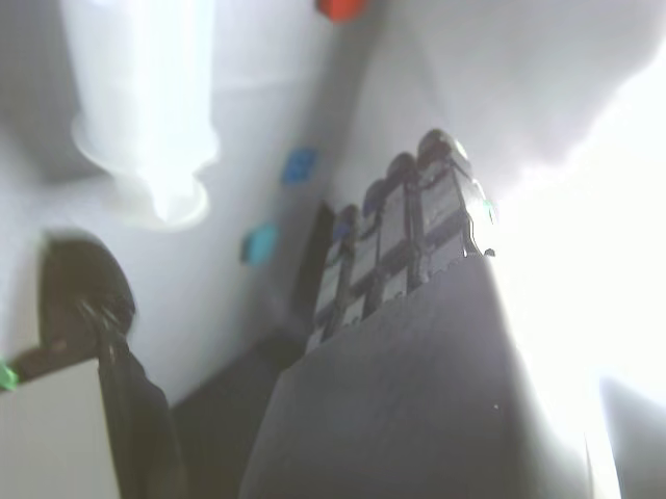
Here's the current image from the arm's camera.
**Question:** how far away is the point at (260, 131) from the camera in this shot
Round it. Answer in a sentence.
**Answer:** The range from the camera to the point at (260, 131) is 33 centimeters.

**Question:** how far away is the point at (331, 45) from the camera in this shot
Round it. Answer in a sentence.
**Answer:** The range from the camera to the point at (331, 45) is 33 centimeters.

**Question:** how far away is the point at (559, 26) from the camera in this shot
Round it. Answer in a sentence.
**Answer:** The range from the camera to the point at (559, 26) is 30 centimeters.

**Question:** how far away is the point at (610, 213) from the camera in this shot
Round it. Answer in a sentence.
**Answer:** The range from the camera to the point at (610, 213) is 35 centimeters.

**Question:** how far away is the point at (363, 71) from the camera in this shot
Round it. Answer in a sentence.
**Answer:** The range from the camera to the point at (363, 71) is 39 centimeters.

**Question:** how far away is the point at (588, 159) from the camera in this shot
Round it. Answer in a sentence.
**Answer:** The range from the camera to the point at (588, 159) is 34 centimeters.

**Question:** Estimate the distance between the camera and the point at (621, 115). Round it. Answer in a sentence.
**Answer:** The distance between the lens and the point at (621, 115) is 31 centimeters.

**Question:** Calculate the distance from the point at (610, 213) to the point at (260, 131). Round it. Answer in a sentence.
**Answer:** In the real scene, the point at (610, 213) and the point at (260, 131) are separated by 37 centimeters, point to point.

